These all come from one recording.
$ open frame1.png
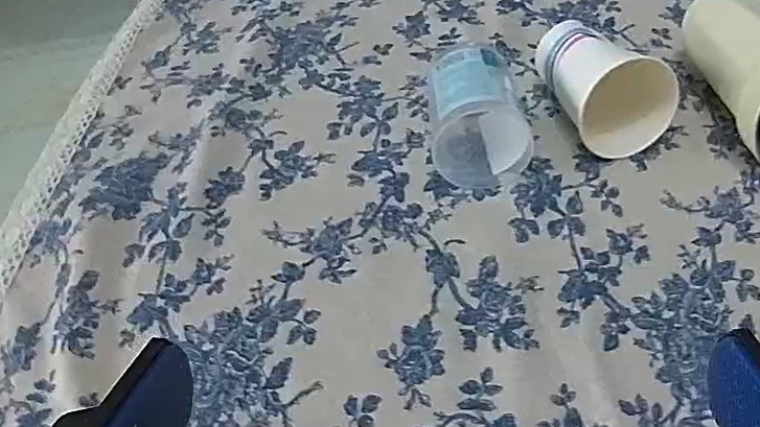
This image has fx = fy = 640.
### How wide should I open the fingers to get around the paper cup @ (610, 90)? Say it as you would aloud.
six centimetres

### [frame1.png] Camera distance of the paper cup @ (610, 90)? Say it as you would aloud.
thirty-seven centimetres

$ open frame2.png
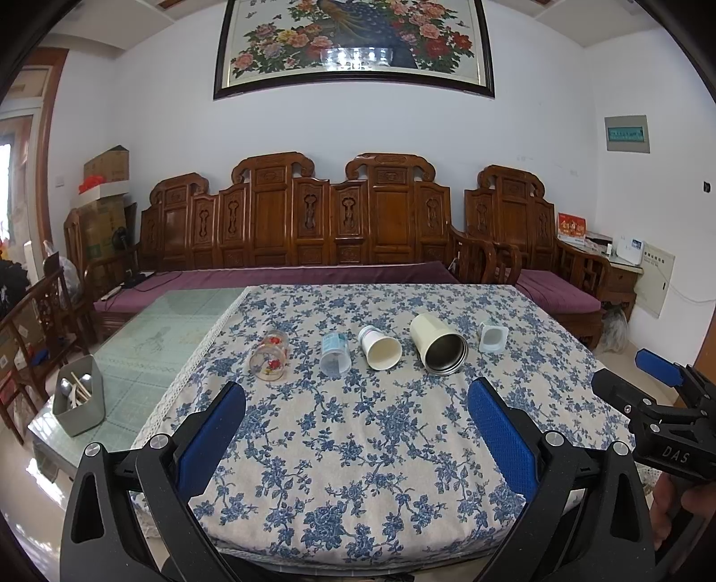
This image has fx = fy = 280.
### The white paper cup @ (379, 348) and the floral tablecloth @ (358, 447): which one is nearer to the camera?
the floral tablecloth

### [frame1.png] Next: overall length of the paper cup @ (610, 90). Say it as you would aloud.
ten centimetres

